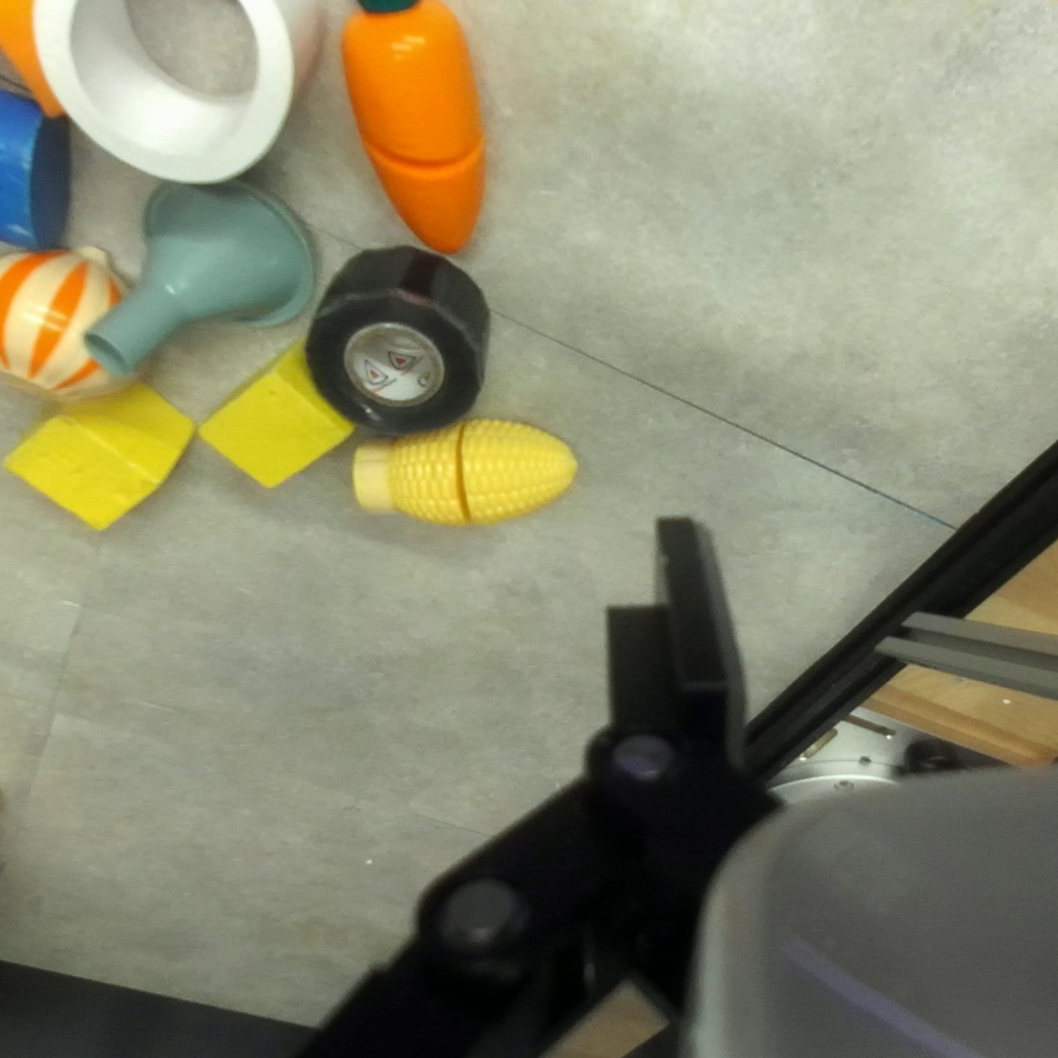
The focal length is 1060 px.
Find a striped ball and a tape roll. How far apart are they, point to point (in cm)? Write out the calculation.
Striped ball: pixel (35, 295), depth ≈ 31.5 cm
Tape roll: pixel (402, 317), depth ≈ 32.2 cm
Difference in the image plane ≈ 10.8 cm
Depth difference = 32.2 - 31.5 = 0.7 cm
Straight-line distance = √(difference in the image plane² + depth difference²) = √(10.8² + 0.7²) = 10.8 cm
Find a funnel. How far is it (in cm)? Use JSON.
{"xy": [225, 240], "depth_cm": 32.2}
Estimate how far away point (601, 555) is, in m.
0.440
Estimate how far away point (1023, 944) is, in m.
0.069
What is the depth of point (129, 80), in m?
0.286
